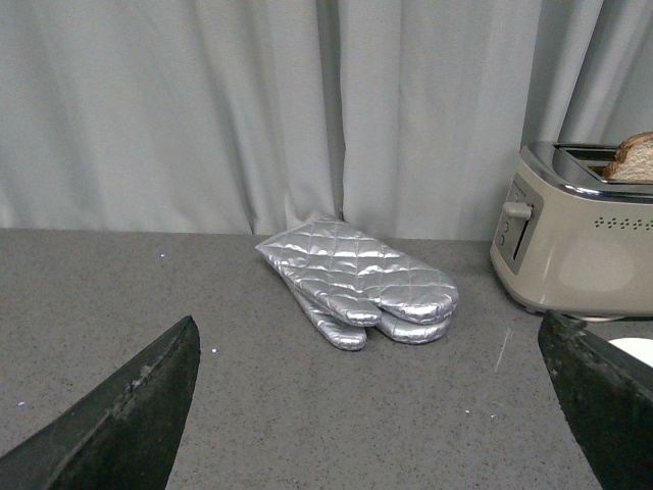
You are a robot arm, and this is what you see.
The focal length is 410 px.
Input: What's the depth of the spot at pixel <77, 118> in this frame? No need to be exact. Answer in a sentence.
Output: That's 585 mm.
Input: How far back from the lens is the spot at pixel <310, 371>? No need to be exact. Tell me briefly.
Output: Close to 448 mm.
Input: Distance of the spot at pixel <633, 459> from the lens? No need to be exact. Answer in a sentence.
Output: The camera is 72 mm from the spot at pixel <633, 459>.
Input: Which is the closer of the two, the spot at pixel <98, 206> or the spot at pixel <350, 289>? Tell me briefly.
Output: Going with the spot at pixel <350, 289>.
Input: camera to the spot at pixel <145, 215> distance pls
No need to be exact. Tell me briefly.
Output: Depth: 673 mm.
